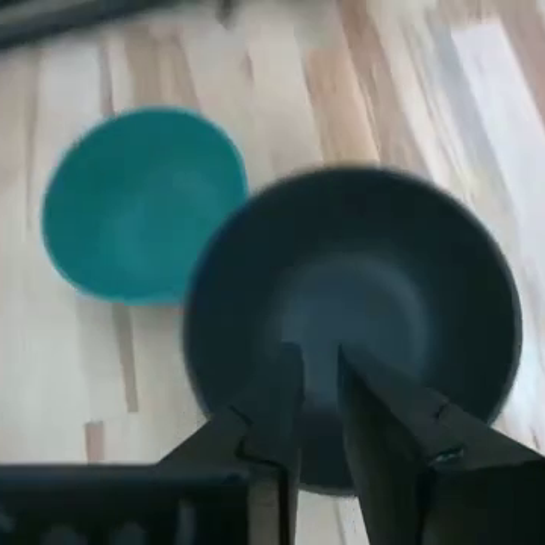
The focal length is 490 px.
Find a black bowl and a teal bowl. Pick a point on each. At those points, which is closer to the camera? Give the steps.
Black bowl: at (351, 259), depth ≈ 26.9 cm
Teal bowl: at (146, 189), depth ≈ 39.6 cm
Depths: 26.9 < 39.6
Closer: black bowl
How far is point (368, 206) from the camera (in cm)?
25.4
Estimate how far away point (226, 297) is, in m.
0.245
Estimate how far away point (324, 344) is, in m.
0.270
